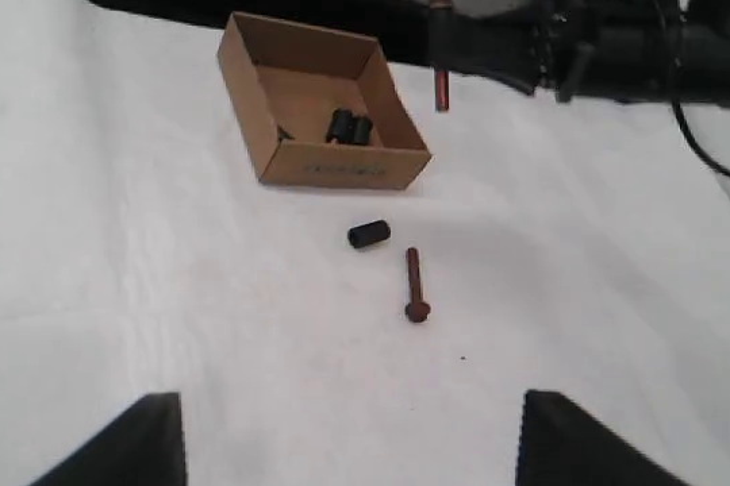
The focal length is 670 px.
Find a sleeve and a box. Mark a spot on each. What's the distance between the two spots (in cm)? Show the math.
Sleeve: at (372, 234), depth ≈ 56.1 cm
Box: at (341, 168), depth ≈ 56.7 cm
Difference in the image plane ≈ 6.2 cm
Depth difference = 56.7 - 56.1 = 0.6 cm
Distance = sqrt(difference in the image plane^2 + depth difference^2) = sqrt(6.2^2 + 0.6^2) = 6.2 cm
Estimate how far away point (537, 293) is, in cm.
63.2
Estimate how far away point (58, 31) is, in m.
0.54
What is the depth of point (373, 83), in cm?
66.5
